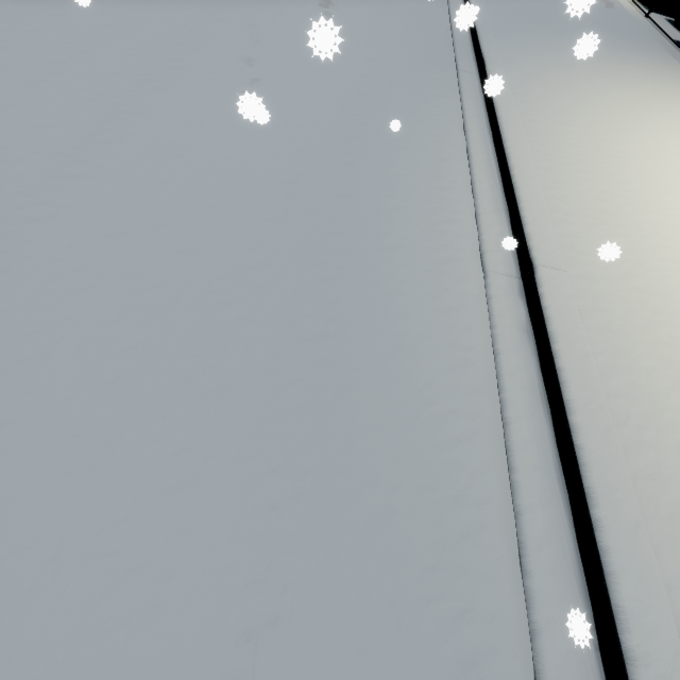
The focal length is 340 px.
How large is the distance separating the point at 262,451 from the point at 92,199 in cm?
291

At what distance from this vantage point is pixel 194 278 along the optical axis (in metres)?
2.96

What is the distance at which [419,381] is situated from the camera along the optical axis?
2820 millimetres

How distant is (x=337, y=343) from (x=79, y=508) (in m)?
2.00

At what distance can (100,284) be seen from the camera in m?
2.77

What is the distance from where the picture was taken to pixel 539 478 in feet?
8.17

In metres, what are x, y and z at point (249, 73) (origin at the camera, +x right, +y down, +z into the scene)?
(-1.32, -3.87, 4.94)

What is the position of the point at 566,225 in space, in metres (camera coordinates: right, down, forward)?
(2.60, -1.31, 3.89)

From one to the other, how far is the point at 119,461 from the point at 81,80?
4.76 meters

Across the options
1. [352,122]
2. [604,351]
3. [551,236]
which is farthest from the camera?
[352,122]

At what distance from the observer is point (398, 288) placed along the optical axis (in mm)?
3320

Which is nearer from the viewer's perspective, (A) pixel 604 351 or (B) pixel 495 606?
(B) pixel 495 606

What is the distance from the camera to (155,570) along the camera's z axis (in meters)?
1.92

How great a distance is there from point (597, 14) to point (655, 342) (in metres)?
11.8

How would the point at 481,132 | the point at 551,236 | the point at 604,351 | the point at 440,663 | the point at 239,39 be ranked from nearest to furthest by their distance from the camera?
the point at 440,663
the point at 604,351
the point at 551,236
the point at 481,132
the point at 239,39

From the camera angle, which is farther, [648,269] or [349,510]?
[648,269]

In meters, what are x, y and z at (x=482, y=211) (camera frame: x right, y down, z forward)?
(1.71, -1.53, 4.07)

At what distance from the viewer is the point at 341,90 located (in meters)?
5.16

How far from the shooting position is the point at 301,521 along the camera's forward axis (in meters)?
2.17

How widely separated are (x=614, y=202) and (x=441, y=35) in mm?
5585

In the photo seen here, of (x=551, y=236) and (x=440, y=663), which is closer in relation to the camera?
(x=440, y=663)

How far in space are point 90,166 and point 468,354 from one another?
4.14 metres

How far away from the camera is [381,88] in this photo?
5.42 metres
